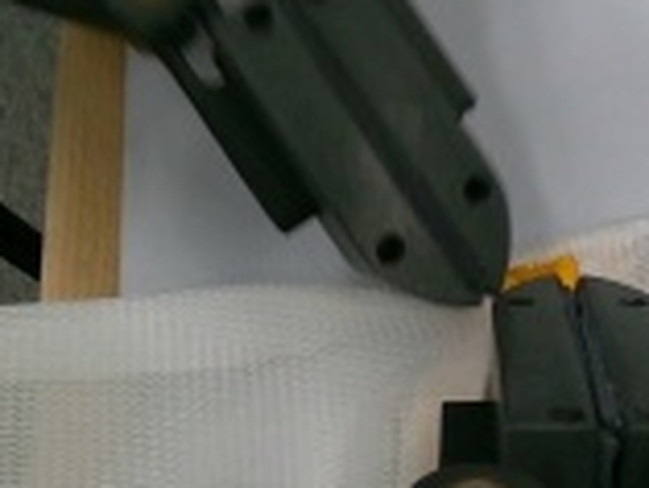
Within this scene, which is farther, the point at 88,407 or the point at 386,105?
the point at 88,407

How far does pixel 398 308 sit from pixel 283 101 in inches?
1.53

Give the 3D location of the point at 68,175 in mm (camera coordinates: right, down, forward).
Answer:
(-39, -10, 152)

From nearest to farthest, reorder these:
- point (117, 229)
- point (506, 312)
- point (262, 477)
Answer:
1. point (506, 312)
2. point (262, 477)
3. point (117, 229)

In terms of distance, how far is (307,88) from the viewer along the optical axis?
0.094m

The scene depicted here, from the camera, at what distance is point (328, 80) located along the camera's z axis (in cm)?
9.4

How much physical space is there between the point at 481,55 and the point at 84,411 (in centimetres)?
7.9

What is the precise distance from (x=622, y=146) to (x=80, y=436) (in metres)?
0.086

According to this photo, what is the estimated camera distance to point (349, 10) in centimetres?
9.4

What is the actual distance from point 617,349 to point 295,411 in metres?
0.054

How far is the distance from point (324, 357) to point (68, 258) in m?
0.046

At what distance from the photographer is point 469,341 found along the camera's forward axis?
0.118m

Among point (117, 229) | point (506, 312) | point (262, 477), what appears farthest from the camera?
point (117, 229)

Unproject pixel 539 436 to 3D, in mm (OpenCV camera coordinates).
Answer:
(16, 14, 65)

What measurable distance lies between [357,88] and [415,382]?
42 mm

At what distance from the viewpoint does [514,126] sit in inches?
5.36

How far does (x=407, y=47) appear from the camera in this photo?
9.5 centimetres

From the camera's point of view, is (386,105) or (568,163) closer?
(386,105)

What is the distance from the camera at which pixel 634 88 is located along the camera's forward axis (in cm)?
13.5

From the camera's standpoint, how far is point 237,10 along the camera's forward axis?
0.092m

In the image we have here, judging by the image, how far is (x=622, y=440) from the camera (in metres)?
0.064

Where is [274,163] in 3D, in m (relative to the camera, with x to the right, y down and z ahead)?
(-0.005, -0.009, 0.100)
